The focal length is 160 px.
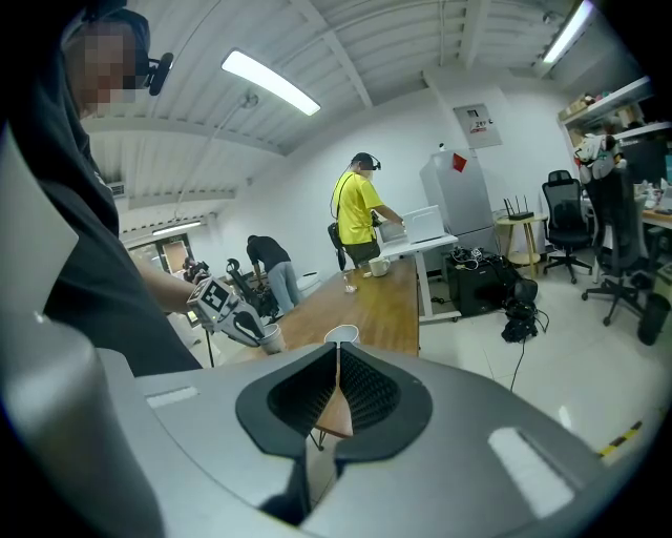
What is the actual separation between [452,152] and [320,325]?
184.4 centimetres

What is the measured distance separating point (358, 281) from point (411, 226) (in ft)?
2.280

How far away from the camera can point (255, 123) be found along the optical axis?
1627 mm

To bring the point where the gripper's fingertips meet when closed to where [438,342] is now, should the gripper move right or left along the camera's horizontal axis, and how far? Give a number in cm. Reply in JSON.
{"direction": "right", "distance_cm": 78.5}

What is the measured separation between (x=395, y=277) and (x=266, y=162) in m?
3.304

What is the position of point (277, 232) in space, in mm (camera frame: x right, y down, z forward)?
(-1233, -585, 2987)

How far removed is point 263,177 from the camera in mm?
2817

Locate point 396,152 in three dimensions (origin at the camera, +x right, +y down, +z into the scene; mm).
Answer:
(748, -1460, 1810)

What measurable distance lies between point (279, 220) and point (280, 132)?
1.535 metres

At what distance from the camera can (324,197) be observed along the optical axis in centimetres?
240.6

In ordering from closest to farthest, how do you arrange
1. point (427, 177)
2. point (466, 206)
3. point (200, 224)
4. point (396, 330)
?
point (396, 330) → point (466, 206) → point (427, 177) → point (200, 224)

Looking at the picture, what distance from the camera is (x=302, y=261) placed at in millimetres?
2909

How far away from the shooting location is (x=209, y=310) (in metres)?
0.257

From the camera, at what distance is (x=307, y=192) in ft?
8.241

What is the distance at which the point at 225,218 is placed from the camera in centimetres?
369.2

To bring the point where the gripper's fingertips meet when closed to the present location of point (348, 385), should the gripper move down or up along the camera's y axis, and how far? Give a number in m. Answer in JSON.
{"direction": "down", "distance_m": 0.029}

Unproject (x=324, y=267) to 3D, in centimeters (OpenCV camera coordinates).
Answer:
(-26.5, 8.8, 274.7)

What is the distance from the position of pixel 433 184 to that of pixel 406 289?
147.2 cm

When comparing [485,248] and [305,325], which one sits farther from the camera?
[485,248]

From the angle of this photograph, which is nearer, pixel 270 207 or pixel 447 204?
pixel 447 204

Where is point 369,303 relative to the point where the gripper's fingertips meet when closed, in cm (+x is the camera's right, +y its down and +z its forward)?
(11.8, 10.4, 48.8)

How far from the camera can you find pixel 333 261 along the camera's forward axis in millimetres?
2653

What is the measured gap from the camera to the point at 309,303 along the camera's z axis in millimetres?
795

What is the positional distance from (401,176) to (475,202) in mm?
993

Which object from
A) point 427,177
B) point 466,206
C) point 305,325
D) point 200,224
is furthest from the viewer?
point 200,224

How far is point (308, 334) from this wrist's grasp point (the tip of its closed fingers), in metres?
0.455

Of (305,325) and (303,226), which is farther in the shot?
(303,226)
